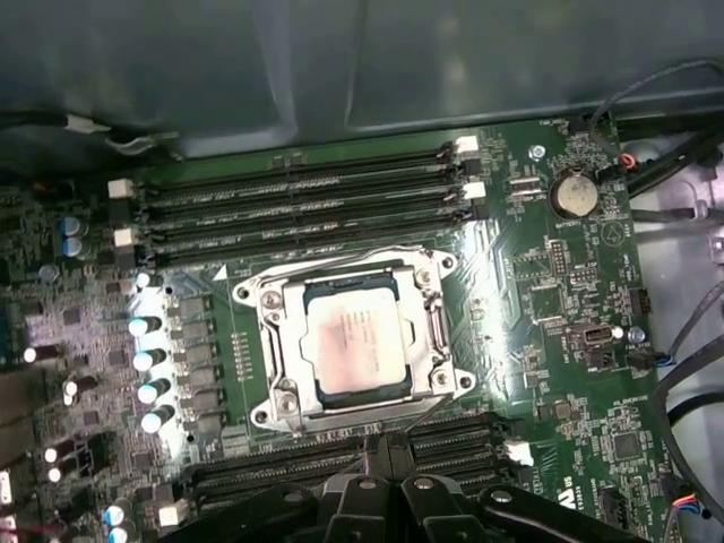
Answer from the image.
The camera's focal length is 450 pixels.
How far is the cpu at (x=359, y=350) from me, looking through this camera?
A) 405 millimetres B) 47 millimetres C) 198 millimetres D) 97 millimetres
C) 198 millimetres
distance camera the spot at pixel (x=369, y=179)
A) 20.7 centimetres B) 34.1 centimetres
A) 20.7 centimetres
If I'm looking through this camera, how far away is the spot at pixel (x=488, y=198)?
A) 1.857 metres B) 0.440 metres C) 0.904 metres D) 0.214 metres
D) 0.214 metres
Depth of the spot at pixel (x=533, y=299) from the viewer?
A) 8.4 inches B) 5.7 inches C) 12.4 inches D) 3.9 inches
A) 8.4 inches
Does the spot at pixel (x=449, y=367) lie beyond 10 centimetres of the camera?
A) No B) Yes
B) Yes
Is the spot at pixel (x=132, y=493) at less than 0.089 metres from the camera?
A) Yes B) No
B) No
